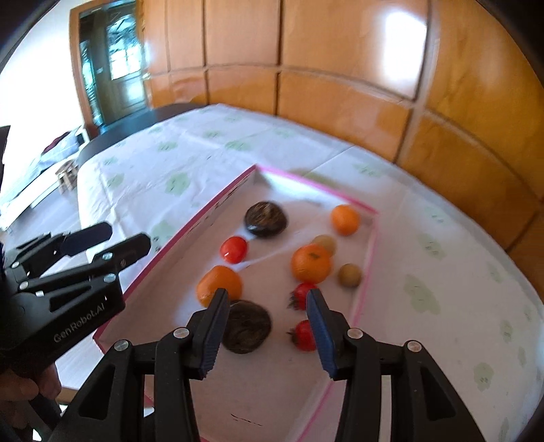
Question: Tell me the distance between the camera and the tray at (267,395).
Answer: 13.6cm

Question: In the real world, how wide is the red tomato at (233,251)?
Answer: 2.8cm

Question: Of the two, the rough dark round fruit at (248,327) and the red tomato at (233,251), which one is farther back?
Answer: the red tomato

